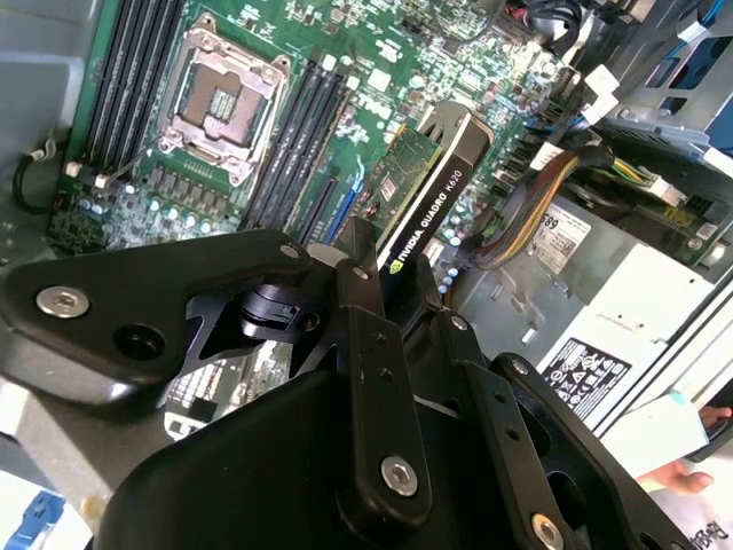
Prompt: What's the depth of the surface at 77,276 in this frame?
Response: 7.0 centimetres or so.

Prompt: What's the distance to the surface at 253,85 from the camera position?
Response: 32.3 centimetres, roughly.

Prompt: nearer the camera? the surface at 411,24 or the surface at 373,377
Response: The surface at 373,377 is closer to the camera.

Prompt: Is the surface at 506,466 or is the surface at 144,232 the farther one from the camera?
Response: That's the surface at 144,232.

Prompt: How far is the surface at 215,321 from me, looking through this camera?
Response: About 9.9 centimetres from the camera.

